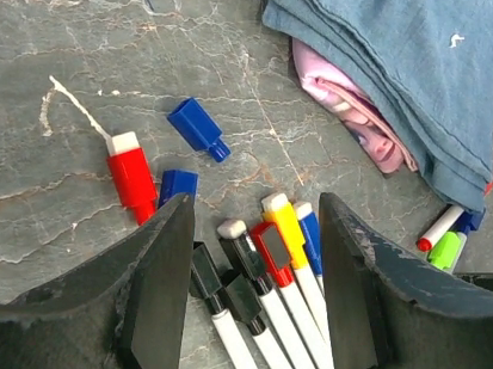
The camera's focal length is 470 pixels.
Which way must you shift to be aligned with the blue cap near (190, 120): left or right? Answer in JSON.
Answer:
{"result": "left"}
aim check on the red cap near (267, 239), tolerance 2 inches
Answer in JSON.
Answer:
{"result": false}
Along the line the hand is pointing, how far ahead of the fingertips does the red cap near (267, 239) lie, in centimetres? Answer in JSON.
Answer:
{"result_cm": 3.1}
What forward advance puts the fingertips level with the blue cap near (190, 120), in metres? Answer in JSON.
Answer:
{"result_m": 0.066}
